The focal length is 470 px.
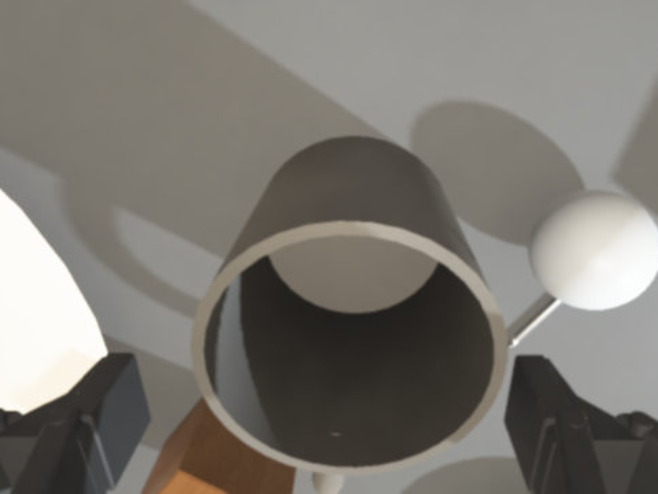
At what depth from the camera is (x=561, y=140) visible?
157mm

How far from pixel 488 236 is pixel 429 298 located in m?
0.033

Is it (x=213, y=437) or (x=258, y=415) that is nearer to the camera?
(x=258, y=415)

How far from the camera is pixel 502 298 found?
0.186 m

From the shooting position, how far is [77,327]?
0.615 feet

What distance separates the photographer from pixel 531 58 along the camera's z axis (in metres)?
0.147

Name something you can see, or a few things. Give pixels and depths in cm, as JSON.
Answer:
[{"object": "mug", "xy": [350, 319], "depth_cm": 18.4}, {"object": "ball", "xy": [594, 249], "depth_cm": 13.5}, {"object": "cube", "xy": [214, 461], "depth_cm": 18.2}]

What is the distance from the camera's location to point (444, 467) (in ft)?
0.750

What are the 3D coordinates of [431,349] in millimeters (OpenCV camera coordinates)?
(33, 32, 148)

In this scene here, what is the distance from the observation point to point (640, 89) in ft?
0.487

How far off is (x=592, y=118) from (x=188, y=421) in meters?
0.199

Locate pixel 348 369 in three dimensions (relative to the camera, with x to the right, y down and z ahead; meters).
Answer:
(0.007, 0.041, 0.158)

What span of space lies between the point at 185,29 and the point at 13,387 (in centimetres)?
16.9

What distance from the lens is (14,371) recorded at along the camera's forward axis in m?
0.208

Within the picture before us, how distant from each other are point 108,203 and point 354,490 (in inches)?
7.03

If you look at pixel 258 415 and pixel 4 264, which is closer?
pixel 258 415

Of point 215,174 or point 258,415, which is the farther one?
point 215,174

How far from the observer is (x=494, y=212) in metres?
0.170
